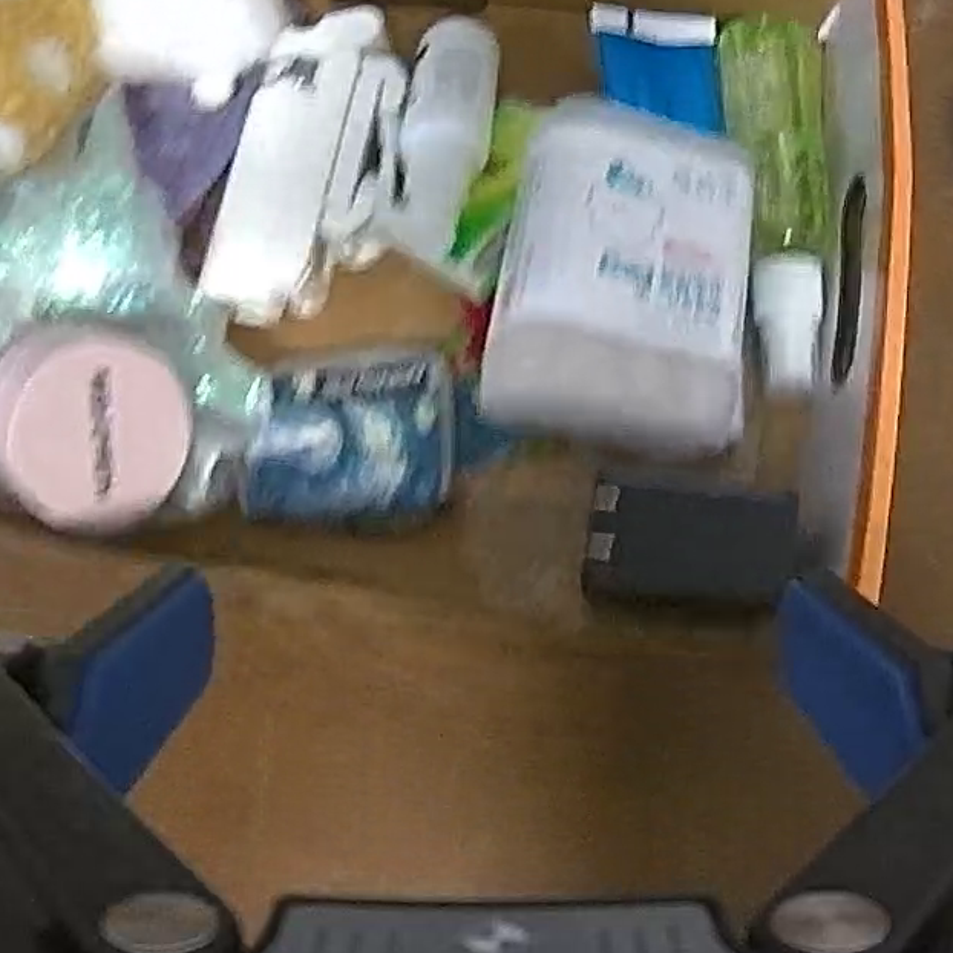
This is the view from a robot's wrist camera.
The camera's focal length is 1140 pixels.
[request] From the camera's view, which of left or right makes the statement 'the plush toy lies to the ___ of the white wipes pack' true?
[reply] Left.
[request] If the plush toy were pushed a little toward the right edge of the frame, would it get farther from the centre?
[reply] No.
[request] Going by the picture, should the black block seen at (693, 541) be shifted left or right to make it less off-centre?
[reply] Left.
